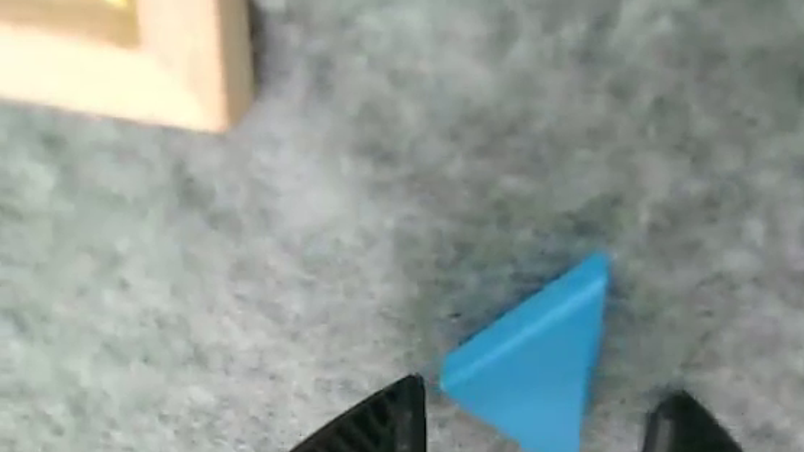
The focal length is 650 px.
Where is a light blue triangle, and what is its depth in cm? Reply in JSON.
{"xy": [536, 362], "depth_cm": 10.2}
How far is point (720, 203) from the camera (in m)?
0.091
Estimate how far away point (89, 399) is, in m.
0.136
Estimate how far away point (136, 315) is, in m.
0.118
